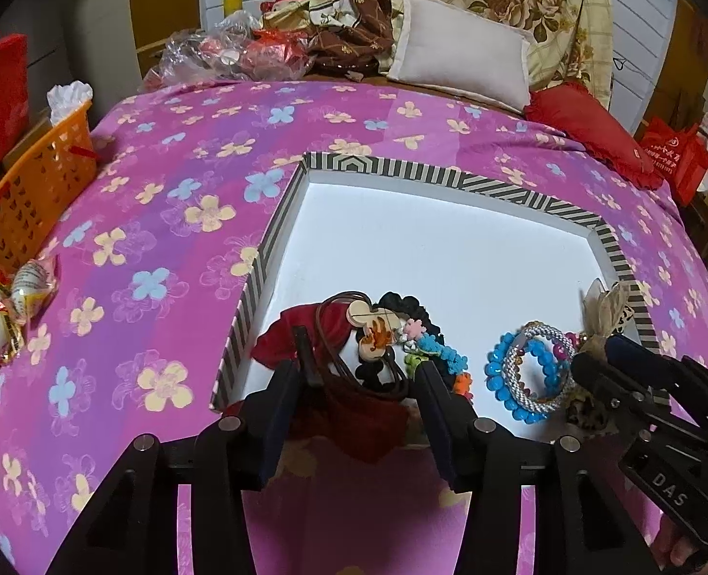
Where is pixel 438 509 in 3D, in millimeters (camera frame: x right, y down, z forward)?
(47, 123, 128)

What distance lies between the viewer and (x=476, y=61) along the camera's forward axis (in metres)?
0.578

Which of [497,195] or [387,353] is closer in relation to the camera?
[387,353]

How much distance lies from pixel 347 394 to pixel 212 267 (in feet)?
0.499

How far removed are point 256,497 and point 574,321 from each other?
0.877 feet

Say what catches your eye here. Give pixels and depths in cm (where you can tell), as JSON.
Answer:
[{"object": "brown cord", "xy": [374, 330]}, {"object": "orange basket", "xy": [34, 189]}, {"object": "red scrunchie", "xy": [281, 336], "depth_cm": 16.5}]

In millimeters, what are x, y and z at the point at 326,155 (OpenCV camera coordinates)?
(-24, -119, 249)

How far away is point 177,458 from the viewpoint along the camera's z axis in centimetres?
6.5

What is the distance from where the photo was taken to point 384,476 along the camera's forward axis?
0.140m

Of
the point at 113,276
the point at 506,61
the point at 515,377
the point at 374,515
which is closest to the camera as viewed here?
the point at 374,515

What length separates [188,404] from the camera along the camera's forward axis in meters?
0.154

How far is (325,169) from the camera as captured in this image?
0.262 meters

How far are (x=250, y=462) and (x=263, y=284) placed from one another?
0.132 meters

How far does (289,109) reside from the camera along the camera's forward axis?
374mm

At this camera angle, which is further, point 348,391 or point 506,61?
point 506,61

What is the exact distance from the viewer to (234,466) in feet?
0.210

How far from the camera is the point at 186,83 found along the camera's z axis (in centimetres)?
48.8

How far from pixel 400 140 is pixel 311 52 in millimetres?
552
